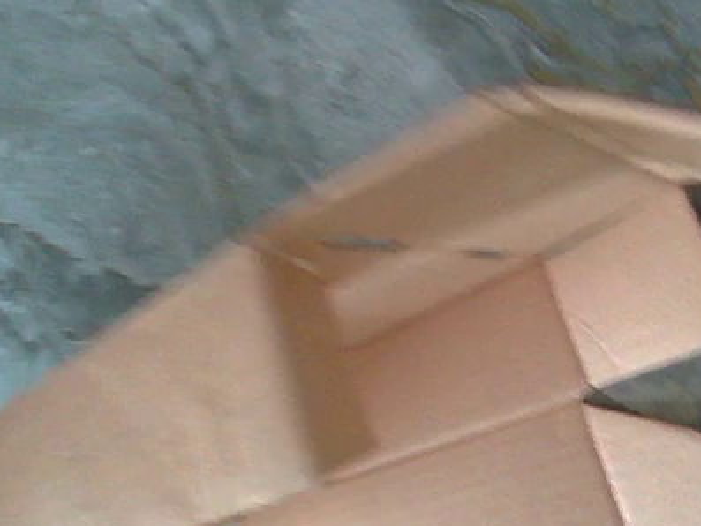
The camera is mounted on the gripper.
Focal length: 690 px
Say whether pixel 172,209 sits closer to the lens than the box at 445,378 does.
No.
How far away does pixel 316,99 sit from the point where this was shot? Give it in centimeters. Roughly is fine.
Approx. 24 cm.
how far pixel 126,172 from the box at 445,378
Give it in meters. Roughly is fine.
Approx. 0.18 m.
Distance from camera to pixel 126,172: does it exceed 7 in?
Yes.
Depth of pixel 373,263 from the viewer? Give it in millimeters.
Approx. 136 mm.
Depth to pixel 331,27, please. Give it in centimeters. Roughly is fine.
Approx. 24 cm.
